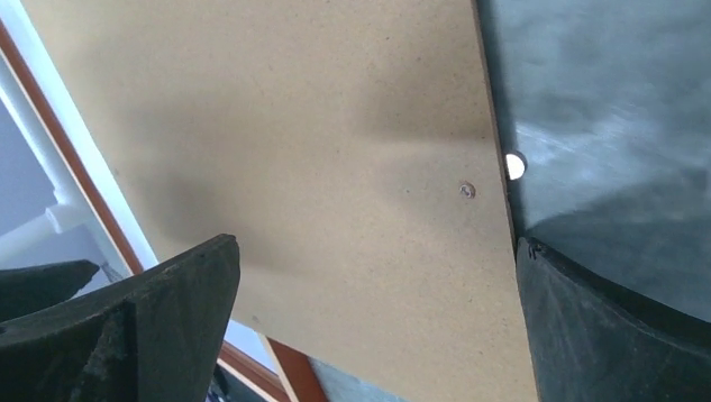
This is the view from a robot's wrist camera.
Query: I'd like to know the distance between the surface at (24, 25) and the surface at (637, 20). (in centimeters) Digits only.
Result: 51.9
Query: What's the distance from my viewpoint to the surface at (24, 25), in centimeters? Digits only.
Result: 45.4
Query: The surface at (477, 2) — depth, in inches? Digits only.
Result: 4.7
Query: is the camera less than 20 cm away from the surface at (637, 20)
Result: Yes.
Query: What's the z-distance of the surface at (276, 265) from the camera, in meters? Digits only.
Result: 0.282
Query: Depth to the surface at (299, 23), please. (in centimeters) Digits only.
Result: 16.9
